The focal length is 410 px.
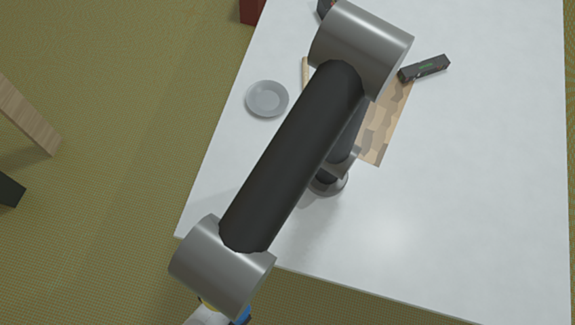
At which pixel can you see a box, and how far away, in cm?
(423,68), 141.5 cm

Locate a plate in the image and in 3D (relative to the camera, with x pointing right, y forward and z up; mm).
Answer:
[267,98], at (-67, 1360, 215)

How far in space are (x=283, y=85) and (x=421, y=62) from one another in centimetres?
49.7

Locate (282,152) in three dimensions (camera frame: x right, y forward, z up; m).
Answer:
(-0.007, 0.534, 0.013)

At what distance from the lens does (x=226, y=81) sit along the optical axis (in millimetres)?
2242

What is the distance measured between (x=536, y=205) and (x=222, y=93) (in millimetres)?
1559

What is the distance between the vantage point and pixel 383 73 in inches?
20.55

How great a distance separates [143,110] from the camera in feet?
6.995

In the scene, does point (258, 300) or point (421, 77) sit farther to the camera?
point (258, 300)

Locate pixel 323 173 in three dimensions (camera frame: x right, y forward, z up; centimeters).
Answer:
(10.3, 115.1, -3.2)

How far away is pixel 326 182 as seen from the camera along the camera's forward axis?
119.8 cm

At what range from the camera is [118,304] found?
1.737m

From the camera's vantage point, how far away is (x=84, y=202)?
1.909 meters

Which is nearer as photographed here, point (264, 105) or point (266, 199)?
point (266, 199)

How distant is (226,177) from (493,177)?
2.791ft

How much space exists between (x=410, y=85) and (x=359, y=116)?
2.565 ft

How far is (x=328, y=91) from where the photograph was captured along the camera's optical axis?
0.535 meters

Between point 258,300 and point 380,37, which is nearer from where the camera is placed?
point 380,37

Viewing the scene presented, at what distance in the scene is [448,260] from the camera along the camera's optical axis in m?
1.182
